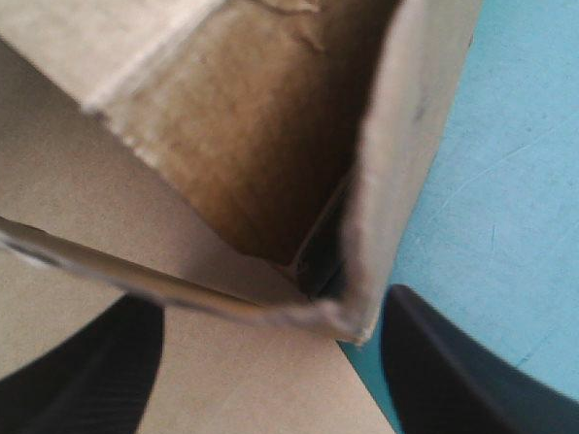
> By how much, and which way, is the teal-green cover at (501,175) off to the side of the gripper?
Right 4.3 inches.
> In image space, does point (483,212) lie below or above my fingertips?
Above.
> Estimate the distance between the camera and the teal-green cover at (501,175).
9.1 inches.
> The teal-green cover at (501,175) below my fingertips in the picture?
No.
